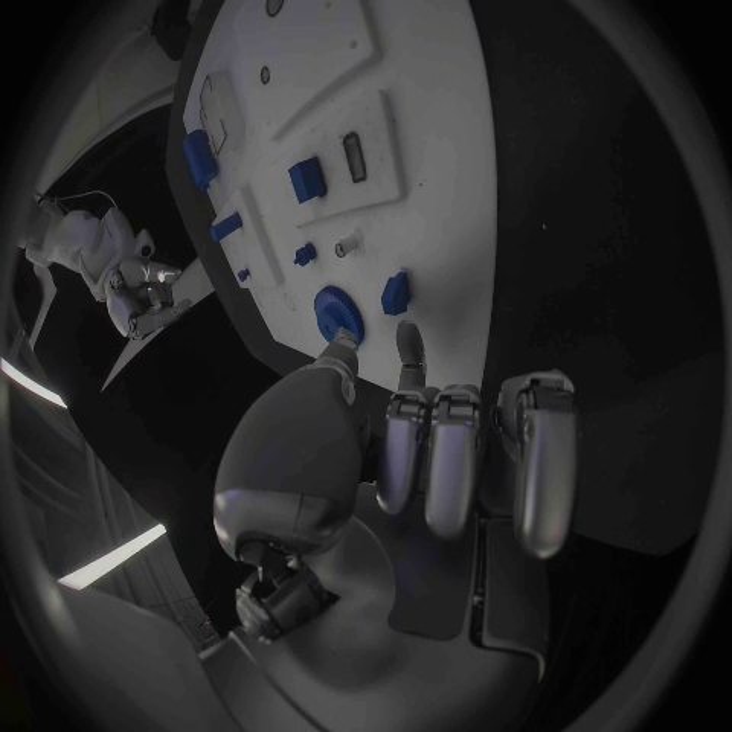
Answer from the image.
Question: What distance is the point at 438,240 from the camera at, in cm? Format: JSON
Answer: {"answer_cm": 11.1}

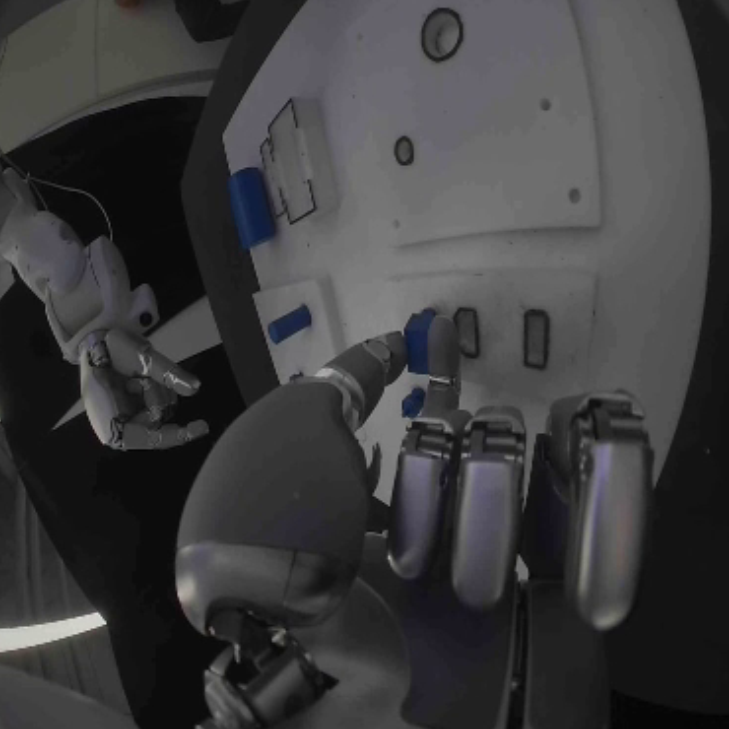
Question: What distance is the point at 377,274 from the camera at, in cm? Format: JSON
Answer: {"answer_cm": 18.0}

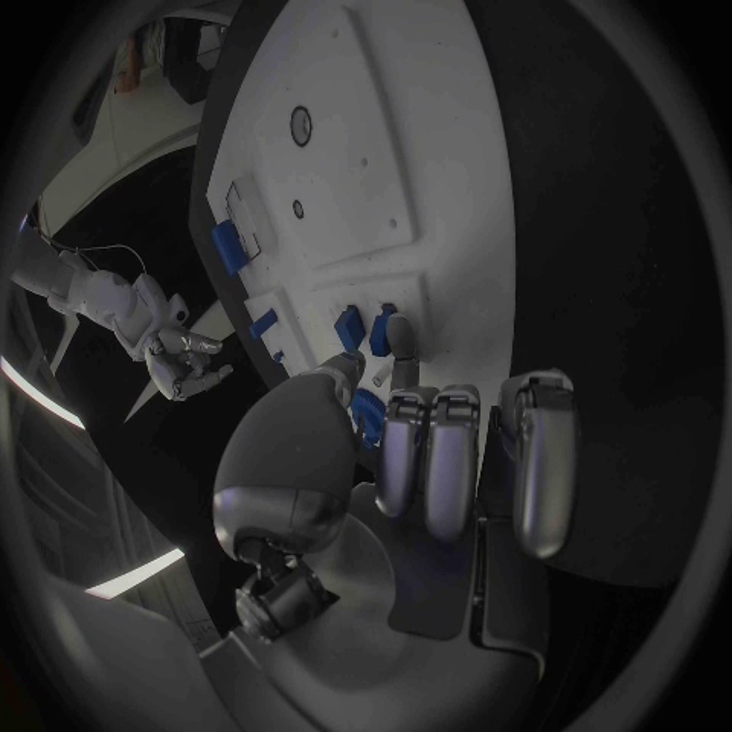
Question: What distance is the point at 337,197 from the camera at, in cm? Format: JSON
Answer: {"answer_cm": 11.0}

